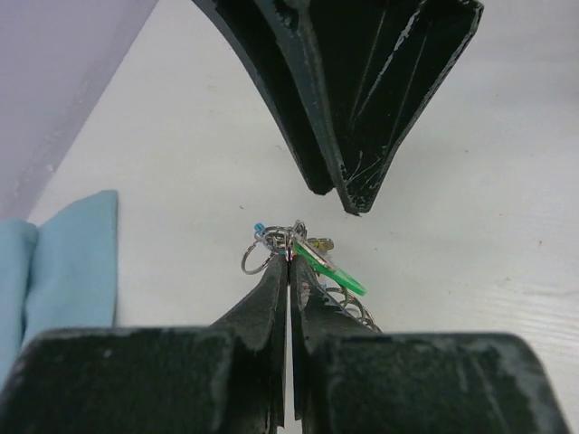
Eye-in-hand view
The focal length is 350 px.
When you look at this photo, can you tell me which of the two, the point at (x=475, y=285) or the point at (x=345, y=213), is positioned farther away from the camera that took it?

the point at (x=345, y=213)

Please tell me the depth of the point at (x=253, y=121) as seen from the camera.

0.451 m

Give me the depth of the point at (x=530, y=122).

0.325 m

